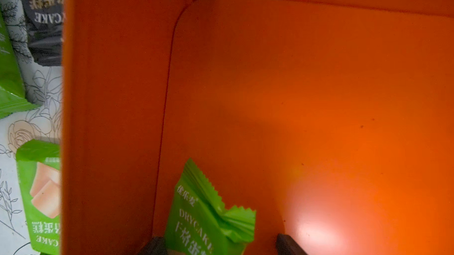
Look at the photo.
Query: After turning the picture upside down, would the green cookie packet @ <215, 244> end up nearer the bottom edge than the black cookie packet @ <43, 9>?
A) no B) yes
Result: A) no
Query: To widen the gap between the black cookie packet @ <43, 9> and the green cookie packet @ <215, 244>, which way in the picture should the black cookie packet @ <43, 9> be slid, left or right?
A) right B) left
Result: B) left
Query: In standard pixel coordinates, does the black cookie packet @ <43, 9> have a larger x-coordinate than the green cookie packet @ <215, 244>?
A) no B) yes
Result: A) no
